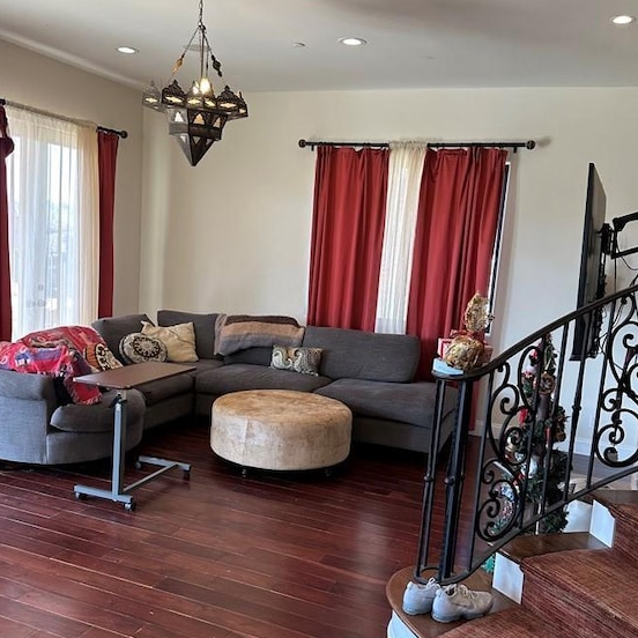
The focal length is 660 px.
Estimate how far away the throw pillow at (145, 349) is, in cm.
560.5
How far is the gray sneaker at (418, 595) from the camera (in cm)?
257.0
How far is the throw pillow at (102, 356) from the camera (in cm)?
493.8
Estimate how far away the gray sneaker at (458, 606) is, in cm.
252.1
